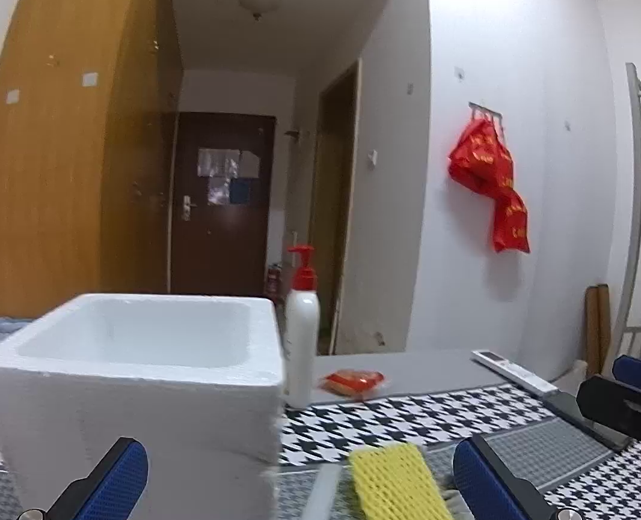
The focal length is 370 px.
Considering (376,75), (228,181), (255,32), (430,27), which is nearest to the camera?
(430,27)

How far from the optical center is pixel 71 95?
1.10 meters

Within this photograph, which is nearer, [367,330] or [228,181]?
[367,330]

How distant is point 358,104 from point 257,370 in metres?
2.25

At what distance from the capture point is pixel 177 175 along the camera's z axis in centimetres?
359.9

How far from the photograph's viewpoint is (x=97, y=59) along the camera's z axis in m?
1.11

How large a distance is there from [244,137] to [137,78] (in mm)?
2231

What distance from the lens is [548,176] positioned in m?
1.68

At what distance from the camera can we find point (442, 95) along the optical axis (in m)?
1.44

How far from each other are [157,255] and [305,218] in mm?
1280

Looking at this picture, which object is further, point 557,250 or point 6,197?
point 557,250

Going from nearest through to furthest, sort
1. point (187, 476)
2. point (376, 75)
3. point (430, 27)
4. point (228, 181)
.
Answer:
point (187, 476)
point (430, 27)
point (376, 75)
point (228, 181)

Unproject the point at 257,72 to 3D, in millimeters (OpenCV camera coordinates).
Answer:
(-647, -2109, 3699)

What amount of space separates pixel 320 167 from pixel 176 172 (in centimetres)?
163.9

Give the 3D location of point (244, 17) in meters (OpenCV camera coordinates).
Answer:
(-0.543, -1.947, 2.418)

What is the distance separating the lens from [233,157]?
3.75 metres

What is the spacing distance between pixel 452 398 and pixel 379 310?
1322 mm

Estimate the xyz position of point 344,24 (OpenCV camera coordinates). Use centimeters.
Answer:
(20.4, -184.4, 243.7)

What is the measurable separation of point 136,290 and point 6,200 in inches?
40.01

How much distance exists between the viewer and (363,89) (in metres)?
2.10

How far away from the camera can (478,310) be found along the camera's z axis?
1626 millimetres

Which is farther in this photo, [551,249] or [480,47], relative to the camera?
[551,249]

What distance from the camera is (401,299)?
1.61 m
